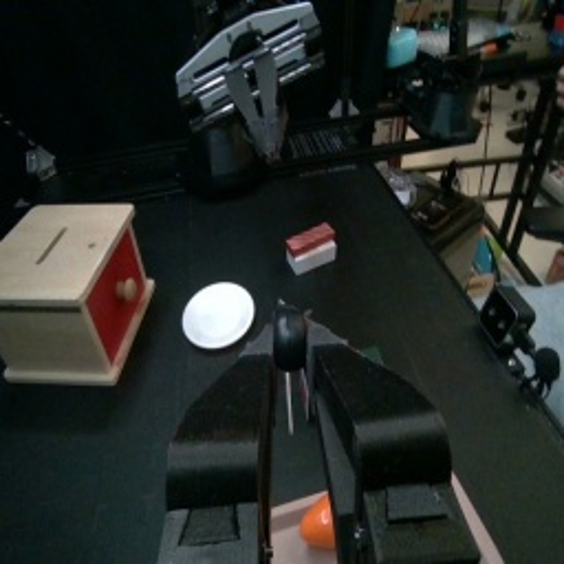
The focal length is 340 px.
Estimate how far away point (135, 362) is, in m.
0.44
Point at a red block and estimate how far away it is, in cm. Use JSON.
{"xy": [311, 245], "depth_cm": 52.5}
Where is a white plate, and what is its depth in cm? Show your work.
Pixel: (217, 316)
Edges: (183, 316), (254, 316)
Span in the image = 254 - 183 = 71 px
Physical span: about 9.8 cm
Distance = focal length * physical span / span in the image = 340 * 9.8 / 71 = 46.9 cm
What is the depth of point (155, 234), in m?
0.62
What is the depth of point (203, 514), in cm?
7.1
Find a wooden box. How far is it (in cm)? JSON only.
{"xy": [67, 294], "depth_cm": 35.3}
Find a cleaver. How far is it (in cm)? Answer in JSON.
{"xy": [287, 346], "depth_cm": 12.3}
